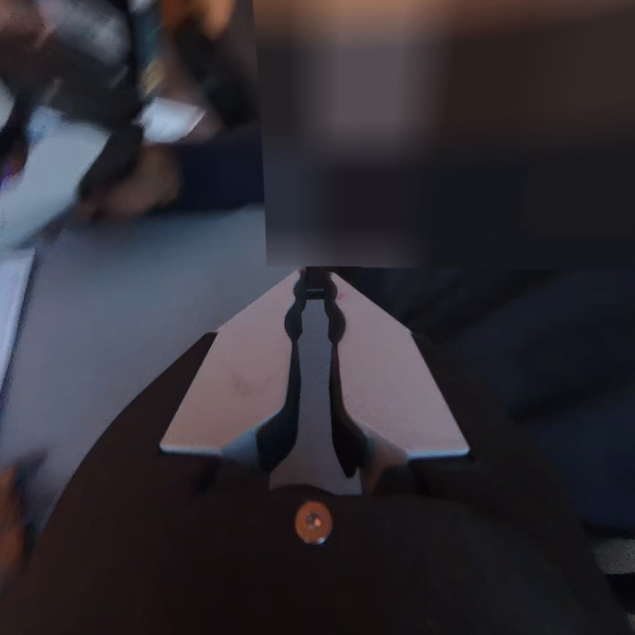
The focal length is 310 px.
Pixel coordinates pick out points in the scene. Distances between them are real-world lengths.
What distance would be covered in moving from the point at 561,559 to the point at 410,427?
0.029m

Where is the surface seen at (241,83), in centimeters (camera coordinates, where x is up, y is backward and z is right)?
(70.3, -90.6, -22.7)

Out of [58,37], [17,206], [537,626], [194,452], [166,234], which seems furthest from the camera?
[166,234]

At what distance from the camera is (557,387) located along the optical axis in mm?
211

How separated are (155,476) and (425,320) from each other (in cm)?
26.5

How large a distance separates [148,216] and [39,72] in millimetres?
161

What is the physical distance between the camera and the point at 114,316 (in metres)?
0.225

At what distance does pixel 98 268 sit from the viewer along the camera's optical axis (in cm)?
25.1

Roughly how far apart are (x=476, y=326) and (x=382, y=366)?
0.200 metres

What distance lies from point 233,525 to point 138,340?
201 millimetres

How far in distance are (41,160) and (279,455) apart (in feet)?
0.637

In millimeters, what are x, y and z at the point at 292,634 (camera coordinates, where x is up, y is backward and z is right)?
(-40, -41, -3)

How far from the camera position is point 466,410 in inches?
2.89

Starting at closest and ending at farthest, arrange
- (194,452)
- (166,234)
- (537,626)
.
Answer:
(537,626) < (194,452) < (166,234)

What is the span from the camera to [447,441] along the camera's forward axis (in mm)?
67

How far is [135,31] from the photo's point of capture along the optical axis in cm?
17.8

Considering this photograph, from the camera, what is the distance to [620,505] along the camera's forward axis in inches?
7.79

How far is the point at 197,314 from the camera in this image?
0.818ft

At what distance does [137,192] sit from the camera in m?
0.258

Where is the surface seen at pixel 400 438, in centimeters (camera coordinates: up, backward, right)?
(-2.5, -6.8, 1.8)

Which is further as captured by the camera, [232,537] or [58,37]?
[58,37]

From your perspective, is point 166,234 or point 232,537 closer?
point 232,537

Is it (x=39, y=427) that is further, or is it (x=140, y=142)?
(x=140, y=142)
